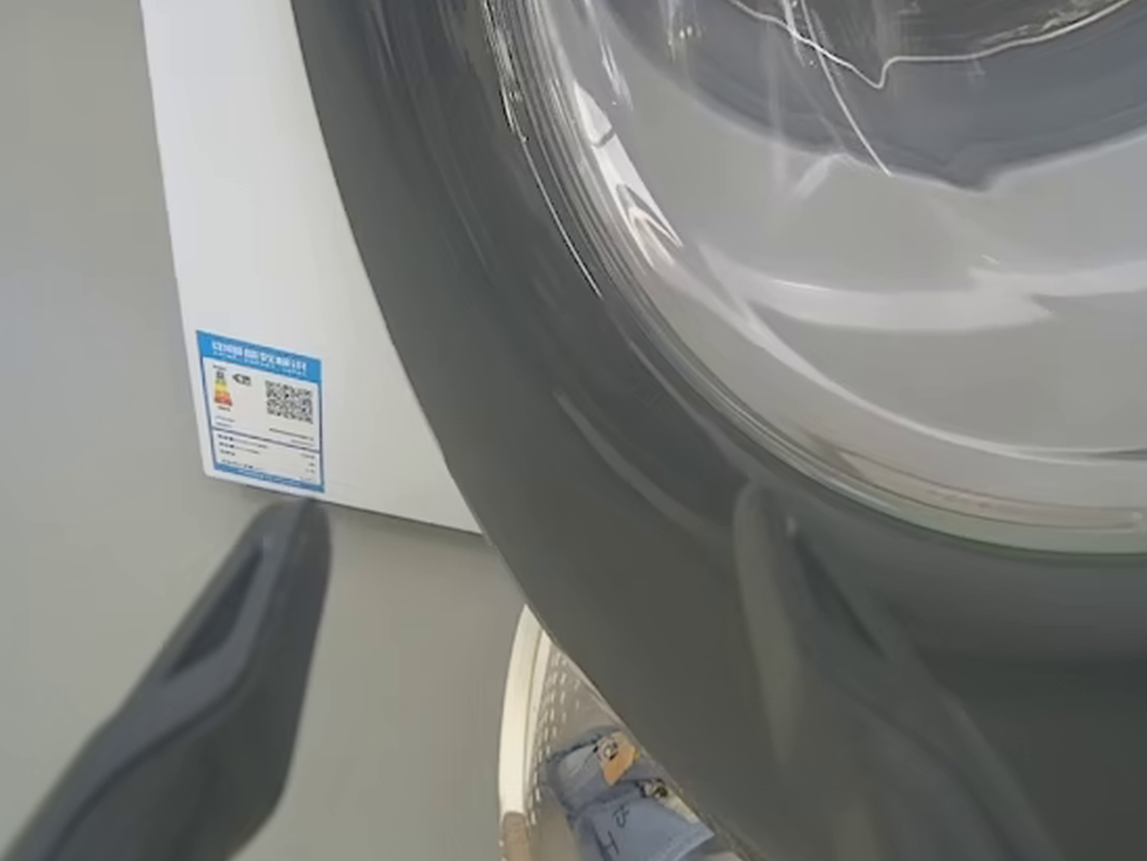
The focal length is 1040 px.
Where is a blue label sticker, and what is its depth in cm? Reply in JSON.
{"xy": [262, 385], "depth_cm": 51.9}
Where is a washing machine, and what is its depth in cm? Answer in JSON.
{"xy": [1060, 82], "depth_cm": 40.1}
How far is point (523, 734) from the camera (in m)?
0.367
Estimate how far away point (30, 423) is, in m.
0.609
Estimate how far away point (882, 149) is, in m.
0.421
